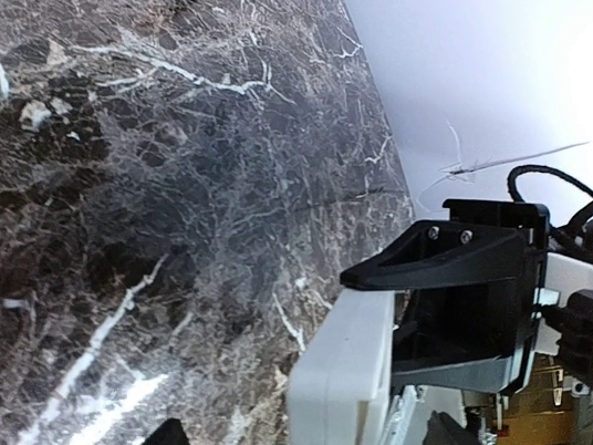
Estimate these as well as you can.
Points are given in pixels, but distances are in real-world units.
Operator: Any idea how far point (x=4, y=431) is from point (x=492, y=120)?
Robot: 782 mm.
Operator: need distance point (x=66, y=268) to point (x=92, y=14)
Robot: 138 mm.
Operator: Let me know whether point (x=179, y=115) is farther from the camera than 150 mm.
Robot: Yep.
